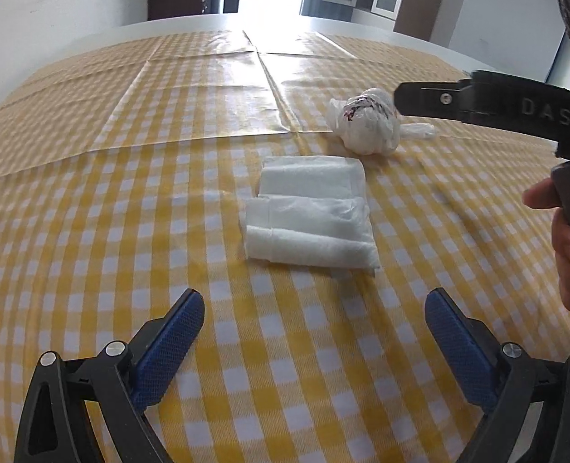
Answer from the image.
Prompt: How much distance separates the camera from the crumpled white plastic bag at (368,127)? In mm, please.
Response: Maybe 195 millimetres.

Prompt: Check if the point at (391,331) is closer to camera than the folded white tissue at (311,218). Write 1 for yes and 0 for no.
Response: 1

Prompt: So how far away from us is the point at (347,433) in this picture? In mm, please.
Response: The point at (347,433) sits about 96 millimetres away.

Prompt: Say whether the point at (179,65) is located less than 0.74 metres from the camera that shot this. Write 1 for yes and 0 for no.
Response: 1

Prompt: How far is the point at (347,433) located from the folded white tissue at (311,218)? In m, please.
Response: Straight line: 0.12 metres.

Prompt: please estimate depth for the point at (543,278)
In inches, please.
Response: That's 6 inches.

